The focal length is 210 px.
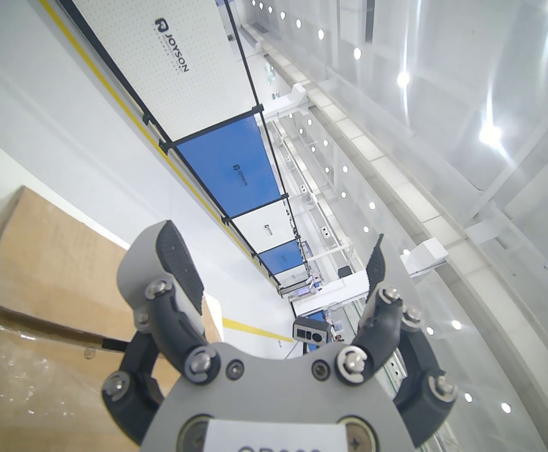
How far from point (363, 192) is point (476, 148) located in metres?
3.218

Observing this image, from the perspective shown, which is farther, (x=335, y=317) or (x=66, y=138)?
(x=335, y=317)

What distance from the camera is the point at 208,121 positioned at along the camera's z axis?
2.112 m

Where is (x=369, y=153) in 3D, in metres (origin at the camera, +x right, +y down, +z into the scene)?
(2.474, -2.005, 5.550)

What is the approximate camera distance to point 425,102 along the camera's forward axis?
13.141 feet

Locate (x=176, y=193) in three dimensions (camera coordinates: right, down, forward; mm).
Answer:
(-1069, -339, 2100)

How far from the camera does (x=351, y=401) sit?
0.053 m

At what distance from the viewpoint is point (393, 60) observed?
4.253 m

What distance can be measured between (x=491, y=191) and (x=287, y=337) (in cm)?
494.9

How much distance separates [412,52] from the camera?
3.777m

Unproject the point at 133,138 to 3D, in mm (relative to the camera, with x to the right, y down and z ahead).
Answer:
(-1239, -744, 1681)

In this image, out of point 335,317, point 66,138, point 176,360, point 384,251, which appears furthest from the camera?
point 335,317

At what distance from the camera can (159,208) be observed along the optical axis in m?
1.727

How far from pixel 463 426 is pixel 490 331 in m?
2.809

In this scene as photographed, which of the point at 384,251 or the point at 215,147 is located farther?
the point at 215,147

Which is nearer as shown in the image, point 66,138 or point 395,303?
point 395,303

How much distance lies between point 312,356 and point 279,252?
4.479 m

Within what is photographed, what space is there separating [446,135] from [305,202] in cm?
419.2

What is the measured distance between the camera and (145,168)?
1.715 m

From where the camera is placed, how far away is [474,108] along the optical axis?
10.433 feet

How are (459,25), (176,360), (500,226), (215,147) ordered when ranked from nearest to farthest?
(176,360), (215,147), (459,25), (500,226)

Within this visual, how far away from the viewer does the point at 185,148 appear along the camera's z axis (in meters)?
2.260

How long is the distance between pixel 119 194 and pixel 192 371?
5.475 feet
